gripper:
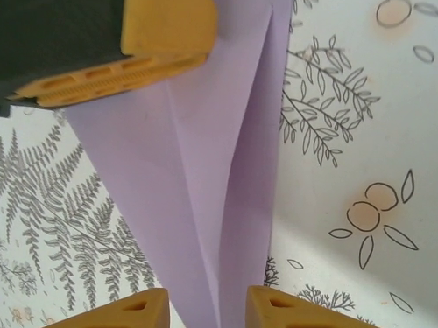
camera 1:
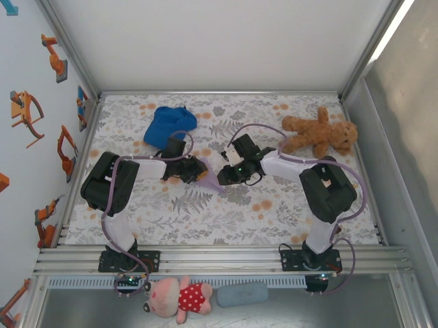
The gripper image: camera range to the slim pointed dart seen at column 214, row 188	12.8 centimeters
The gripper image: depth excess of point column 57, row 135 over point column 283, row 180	6.7 centimeters
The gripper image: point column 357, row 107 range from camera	10.6 centimeters
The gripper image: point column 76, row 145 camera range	17.8 centimeters
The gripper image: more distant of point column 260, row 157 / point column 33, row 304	Point column 33, row 304
